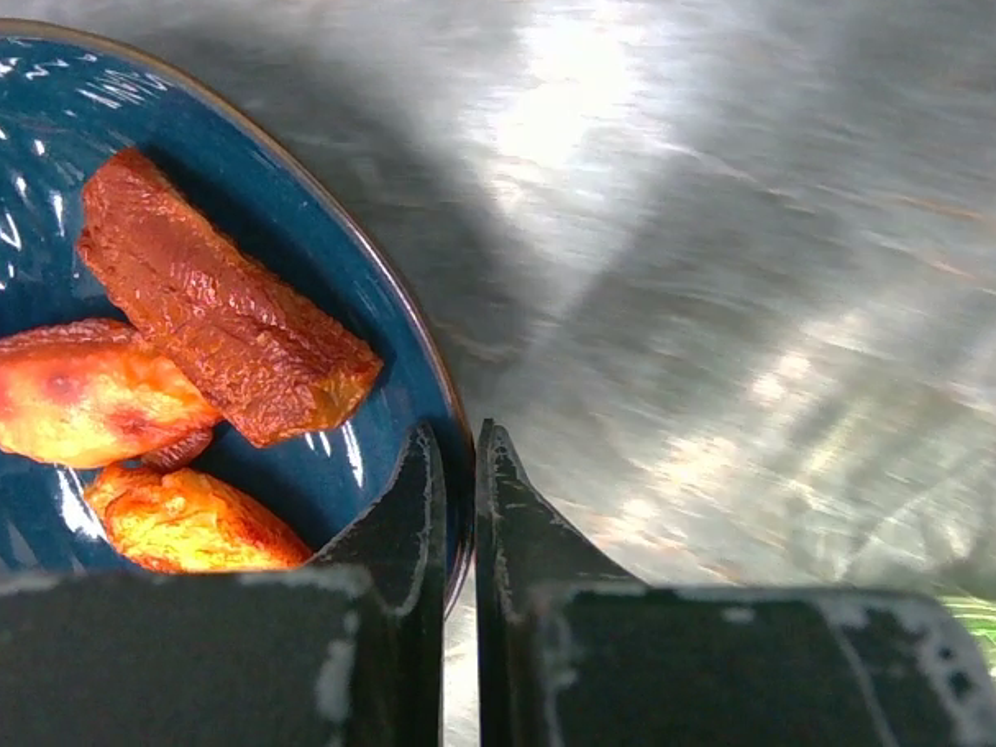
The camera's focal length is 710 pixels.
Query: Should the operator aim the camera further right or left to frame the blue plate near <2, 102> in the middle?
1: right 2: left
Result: 2
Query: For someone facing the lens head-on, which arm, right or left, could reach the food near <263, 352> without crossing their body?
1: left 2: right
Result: 2
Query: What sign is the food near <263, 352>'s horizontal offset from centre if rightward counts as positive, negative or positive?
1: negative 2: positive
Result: 1
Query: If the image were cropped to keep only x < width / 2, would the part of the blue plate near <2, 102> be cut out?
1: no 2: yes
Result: 1
